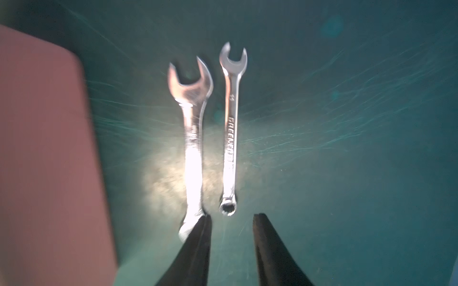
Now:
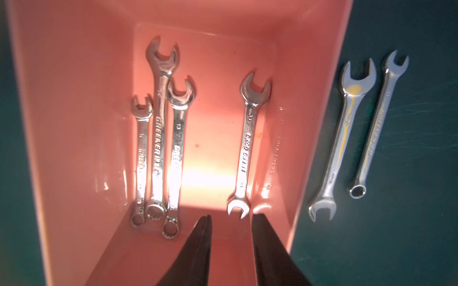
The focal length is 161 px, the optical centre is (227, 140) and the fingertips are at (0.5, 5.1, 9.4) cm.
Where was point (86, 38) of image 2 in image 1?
out of view
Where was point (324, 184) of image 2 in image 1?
[186, 205]
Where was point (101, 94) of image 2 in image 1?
out of view
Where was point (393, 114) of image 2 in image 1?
[251, 118]
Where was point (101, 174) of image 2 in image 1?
out of view
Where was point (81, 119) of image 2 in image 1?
out of view
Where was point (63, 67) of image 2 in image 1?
out of view
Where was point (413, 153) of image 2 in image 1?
[284, 158]
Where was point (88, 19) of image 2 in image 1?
out of view
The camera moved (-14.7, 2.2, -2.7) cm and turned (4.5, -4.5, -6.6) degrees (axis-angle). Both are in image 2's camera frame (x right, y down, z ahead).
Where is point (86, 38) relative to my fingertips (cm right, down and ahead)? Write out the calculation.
Same point in image 1: out of view, so can't triangulate
Estimated depth: about 10.4 cm
Right of the camera: about -9.1 cm
Down from the camera: about -6.1 cm
Offset = (right, down, depth) - fingertips = (-9.1, -6.1, 10.4) - (0.5, 5.1, 9.4) = (-9.6, -11.2, 1.0) cm
Between the fingers? no
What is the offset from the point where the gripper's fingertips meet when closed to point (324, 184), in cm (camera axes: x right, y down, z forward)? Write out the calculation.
Same point in image 1: (186, 205)
Lens distortion: small
Corrected for the turn = (186, 205) rotated by (-4.5, 4.5, 6.6) degrees = (190, 214)
Parallax in x = 190 - 324 = -134 px
Pixels from centre = 190 - 227 = -37 px
Depth = (focal length * move right - pixels from centre * move ahead) / parallax = (161 * (-14.7) - (-37) * (-2.7)) / (-134) = (-2366.7 - 99.9) / (-134) = -2466.6 / (-134) = 18.4 cm
Right of the camera: about 11.2 cm
Down from the camera: about 4.7 cm
Offset = (right, down, depth) - fingertips = (11.2, 4.7, 18.4) - (0.5, 5.1, 9.4) = (10.7, -0.4, 9.0) cm
Between the fingers? no
